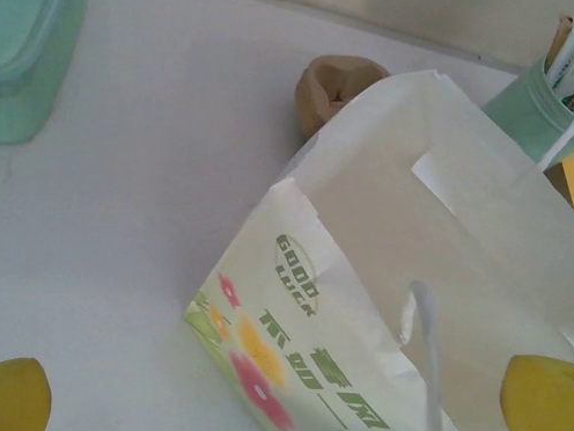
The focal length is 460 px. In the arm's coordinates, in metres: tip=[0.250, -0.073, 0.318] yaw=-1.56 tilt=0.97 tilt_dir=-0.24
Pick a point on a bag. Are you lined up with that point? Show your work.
Bag: pixel (331, 359)
Spot straight below the gripper: (140, 427)
Error right in the image ≈ 0.059 m
Error up in the image ≈ 0.021 m
Image right, in the arm's axes = (cos(yaw), sin(yaw)) = (cos(-1.56), sin(-1.56)) = (0.011, -1.000)
Image up, in the arm's axes = (-sin(yaw), cos(yaw)) = (1.000, 0.011)
Move = error right × image right + error up × image up = 0.059 × (0.011, -1.000) + 0.021 × (1.000, 0.011) = (0.022, -0.059) m
New position = tip + move = (0.250, -0.073) + (0.022, -0.059) = (0.272, -0.132) m
Distance to move = √(0.022² + (-0.059)²) = 0.063 m
Lined up (within 0.02 m)? 0.063 ≥ 0.02, so no
